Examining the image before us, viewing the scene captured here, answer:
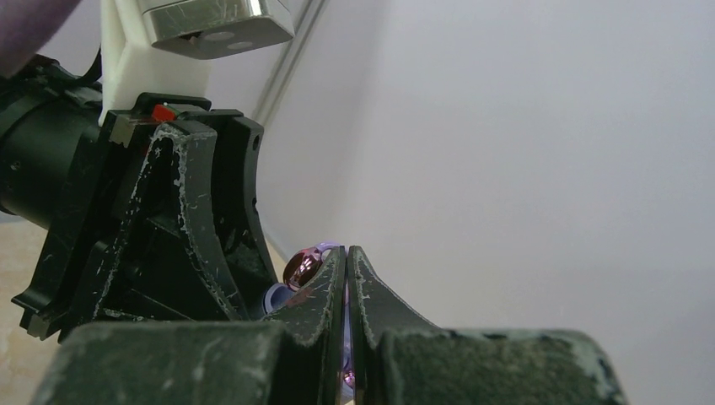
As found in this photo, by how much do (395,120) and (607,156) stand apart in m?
0.33

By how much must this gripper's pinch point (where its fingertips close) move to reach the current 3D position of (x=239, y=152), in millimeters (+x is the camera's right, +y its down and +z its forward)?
(-51, -45, 21)

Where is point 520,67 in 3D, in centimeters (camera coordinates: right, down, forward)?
(23.9, -20.1, 53.2)

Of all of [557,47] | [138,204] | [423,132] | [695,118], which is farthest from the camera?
[423,132]

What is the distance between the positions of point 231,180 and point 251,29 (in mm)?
72

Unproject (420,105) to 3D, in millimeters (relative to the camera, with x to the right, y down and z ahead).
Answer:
(106, -168, 618)

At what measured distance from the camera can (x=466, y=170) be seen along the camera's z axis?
58.7 centimetres

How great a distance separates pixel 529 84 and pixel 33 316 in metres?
0.58

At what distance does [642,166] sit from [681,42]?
152 mm

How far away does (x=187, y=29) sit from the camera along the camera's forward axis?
0.12 meters

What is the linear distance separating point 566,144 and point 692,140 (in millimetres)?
135

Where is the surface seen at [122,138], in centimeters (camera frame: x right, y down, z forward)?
(-7.6, -2.1, 11.6)

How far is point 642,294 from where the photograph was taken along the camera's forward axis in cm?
47.9

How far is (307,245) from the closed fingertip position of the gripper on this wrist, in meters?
0.64

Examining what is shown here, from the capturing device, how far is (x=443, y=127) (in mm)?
602

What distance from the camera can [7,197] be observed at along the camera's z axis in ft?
0.45

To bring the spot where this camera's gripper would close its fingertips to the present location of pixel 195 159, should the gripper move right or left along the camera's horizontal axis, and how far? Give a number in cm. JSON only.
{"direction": "left", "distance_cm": 5.1}

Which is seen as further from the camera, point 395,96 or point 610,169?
point 395,96

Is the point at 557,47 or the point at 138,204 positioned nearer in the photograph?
the point at 138,204

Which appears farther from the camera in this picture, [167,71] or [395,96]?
[395,96]

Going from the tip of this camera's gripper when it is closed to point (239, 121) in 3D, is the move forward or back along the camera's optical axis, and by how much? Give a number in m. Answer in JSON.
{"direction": "forward", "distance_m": 0.019}

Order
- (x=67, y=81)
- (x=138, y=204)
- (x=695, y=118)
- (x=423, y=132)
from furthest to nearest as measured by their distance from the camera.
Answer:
(x=423, y=132)
(x=695, y=118)
(x=67, y=81)
(x=138, y=204)

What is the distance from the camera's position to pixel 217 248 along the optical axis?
142 millimetres

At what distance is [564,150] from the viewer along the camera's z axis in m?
0.51

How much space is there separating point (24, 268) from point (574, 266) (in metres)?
0.76

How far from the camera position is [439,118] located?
60.3 centimetres

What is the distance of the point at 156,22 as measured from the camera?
4.59 inches
